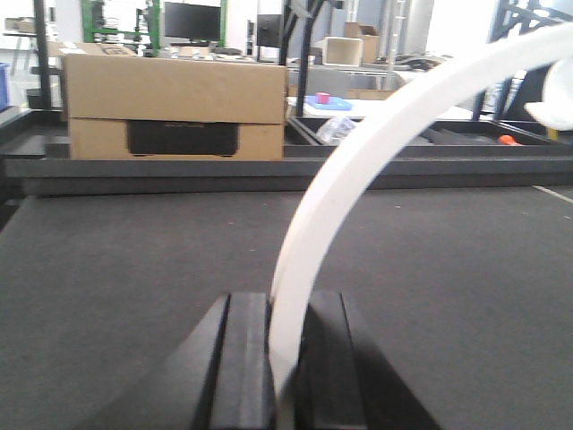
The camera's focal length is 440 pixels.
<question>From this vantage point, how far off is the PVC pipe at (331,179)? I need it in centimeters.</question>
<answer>Roughly 9.4 centimeters from the viewpoint.</answer>
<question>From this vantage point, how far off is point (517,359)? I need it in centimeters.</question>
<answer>Roughly 56.0 centimeters from the viewpoint.</answer>
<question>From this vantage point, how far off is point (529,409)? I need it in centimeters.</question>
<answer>Roughly 48.3 centimeters from the viewpoint.</answer>
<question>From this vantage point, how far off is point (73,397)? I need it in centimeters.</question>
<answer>Roughly 45.9 centimeters from the viewpoint.</answer>
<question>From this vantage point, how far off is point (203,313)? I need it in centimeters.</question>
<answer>Roughly 60.0 centimeters from the viewpoint.</answer>
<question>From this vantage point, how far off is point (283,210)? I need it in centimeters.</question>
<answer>Roughly 93.7 centimeters from the viewpoint.</answer>
